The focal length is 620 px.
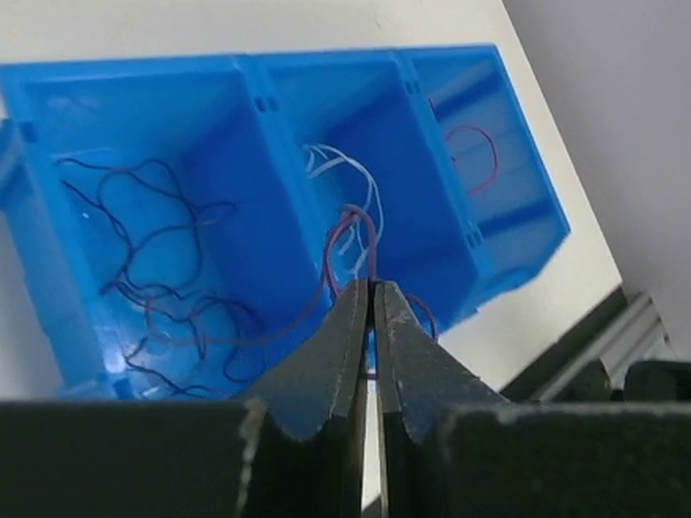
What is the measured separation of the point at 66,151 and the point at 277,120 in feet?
0.470

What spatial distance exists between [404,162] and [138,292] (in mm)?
234

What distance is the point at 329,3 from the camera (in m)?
0.630

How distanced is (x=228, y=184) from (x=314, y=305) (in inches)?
4.29

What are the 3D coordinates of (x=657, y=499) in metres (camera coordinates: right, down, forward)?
(0.015, 0.012, 0.030)

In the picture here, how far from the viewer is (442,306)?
0.528 m

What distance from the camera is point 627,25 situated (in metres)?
0.806

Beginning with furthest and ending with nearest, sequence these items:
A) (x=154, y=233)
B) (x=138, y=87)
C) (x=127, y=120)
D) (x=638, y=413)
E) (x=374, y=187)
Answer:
(x=374, y=187)
(x=154, y=233)
(x=127, y=120)
(x=138, y=87)
(x=638, y=413)

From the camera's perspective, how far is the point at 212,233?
469 millimetres

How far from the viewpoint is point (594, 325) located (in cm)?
80.4

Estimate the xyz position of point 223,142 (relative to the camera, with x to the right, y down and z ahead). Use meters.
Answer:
(-0.084, -0.082, 0.429)

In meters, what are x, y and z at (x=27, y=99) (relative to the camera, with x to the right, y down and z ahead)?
(-0.159, -0.080, 0.310)

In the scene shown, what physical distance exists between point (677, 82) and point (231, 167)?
0.656m

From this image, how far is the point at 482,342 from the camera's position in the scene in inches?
25.40

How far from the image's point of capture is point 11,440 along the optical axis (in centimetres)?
3.4

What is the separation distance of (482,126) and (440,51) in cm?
11.4

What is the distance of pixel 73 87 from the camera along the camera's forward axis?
0.330 meters

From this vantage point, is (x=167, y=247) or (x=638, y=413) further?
(x=167, y=247)

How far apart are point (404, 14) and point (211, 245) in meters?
0.402

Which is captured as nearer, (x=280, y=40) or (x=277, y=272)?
(x=277, y=272)

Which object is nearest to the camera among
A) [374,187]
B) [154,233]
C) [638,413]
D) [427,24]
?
[638,413]

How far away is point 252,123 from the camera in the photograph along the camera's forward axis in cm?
39.9

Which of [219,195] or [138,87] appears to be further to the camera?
[219,195]
